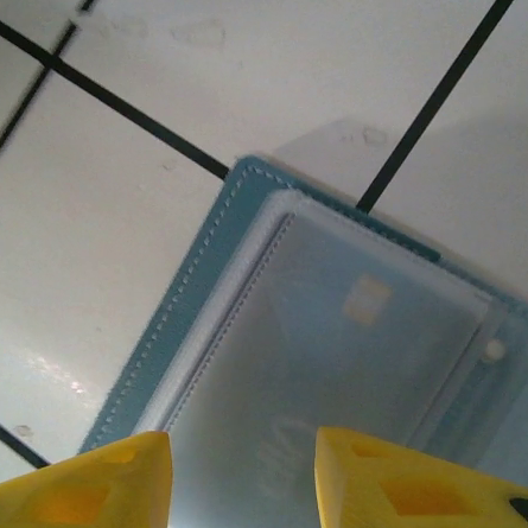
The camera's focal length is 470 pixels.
(1) How far left or right of the fingertips is the card holder seen at (x=325, y=331)?
Solution: Right 21 mm
(2) How far should the fingers shift up or down, in the wrist frame, to be in line with the card holder seen at (x=325, y=331)?
Solution: Up 9 mm
(3) gripper pushed 70 mm where it points... still short of the card holder seen at (x=325, y=331)? Write 1 for yes and 0 for no.
Solution: 0
